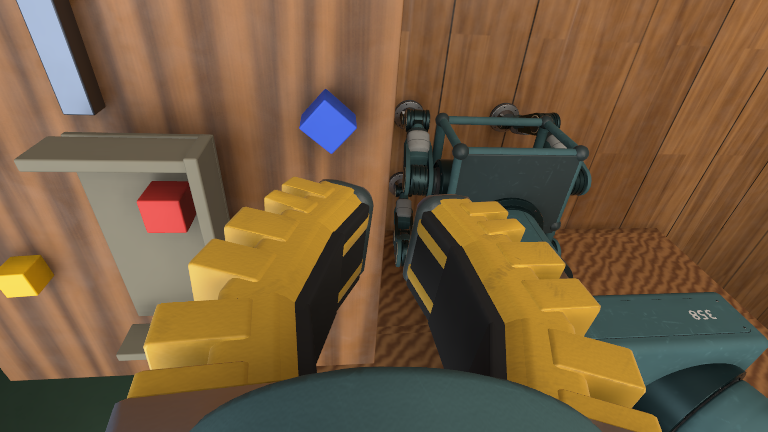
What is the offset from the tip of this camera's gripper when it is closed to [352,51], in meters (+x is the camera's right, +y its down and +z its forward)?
(-0.034, -0.179, 0.289)

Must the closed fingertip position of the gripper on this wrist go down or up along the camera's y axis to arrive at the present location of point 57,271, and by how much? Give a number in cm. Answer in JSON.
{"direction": "down", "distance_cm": 6.4}

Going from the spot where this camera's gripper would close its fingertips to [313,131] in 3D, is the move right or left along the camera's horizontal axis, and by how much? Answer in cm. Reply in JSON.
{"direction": "left", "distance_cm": 7.5}

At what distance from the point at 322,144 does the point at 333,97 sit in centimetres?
5.2

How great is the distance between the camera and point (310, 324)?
7.3 centimetres

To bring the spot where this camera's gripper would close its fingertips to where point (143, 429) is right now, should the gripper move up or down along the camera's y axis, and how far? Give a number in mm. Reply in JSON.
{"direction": "down", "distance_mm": 17}

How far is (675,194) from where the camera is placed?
1.573 meters

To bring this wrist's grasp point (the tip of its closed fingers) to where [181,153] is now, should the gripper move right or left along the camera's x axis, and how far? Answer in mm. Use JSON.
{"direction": "left", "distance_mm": 181}

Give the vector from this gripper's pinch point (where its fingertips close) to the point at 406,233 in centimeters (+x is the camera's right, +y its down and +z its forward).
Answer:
(6.7, 4.3, 109.3)

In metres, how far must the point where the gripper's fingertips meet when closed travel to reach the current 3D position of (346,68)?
0.344

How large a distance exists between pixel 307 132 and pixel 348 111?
2.06 inches

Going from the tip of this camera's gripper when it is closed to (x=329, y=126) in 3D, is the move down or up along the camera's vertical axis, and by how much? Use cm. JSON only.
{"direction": "up", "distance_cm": 10.3}

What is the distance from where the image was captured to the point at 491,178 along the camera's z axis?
85.0 centimetres

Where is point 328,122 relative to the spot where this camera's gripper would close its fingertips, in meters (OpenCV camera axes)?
(-0.059, -0.107, 0.291)

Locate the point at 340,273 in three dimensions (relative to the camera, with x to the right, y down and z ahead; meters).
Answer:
(-0.011, 0.015, 0.104)

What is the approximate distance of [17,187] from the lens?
457 millimetres

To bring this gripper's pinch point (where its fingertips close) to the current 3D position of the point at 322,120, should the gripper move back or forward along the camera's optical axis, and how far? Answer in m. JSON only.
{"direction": "forward", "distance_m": 0.289}

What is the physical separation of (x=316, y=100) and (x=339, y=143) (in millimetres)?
52

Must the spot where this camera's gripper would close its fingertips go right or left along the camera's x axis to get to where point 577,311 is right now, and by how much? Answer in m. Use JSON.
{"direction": "right", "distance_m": 0.039}

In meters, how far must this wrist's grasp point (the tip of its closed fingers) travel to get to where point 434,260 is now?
0.016
